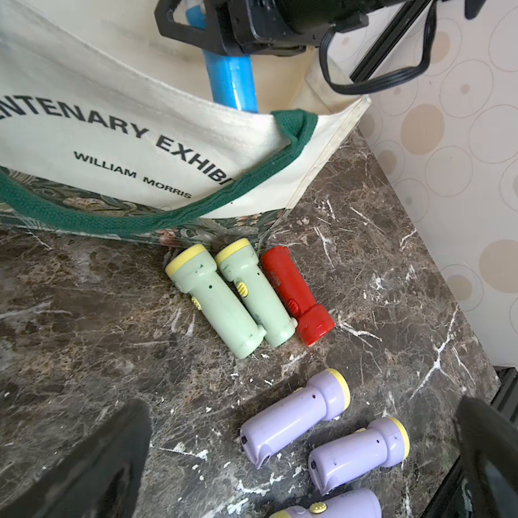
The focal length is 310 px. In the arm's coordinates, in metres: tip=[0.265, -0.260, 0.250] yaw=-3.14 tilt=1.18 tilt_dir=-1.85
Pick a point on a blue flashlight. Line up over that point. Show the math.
Blue flashlight: at (231, 80)
Spot straight below the gripper: (144, 457)
Offset right in the image ≈ -0.037 m, after correcting for the viewing angle (in raw pixels, the point is right of the landing spot)
Offset up in the image ≈ 0.207 m
Image right, in the arm's axes = (cos(yaw), sin(yaw)) = (cos(-3.14), sin(-3.14)) = (-1.000, -0.002)
Image up, in the arm's axes = (-sin(yaw), cos(yaw)) = (0.002, -1.000)
Move = offset right × image right + offset up × image up = -0.037 × (-1.000, -0.002) + 0.207 × (0.002, -1.000) = (0.037, -0.207) m
Goal = tip + move = (0.265, -0.260) + (0.037, -0.207) = (0.302, -0.467) m
Distance to move = √(0.037² + (-0.207)²) = 0.210 m
Lined up before moving (within 0.02 m)? 0.210 ≥ 0.02, so no
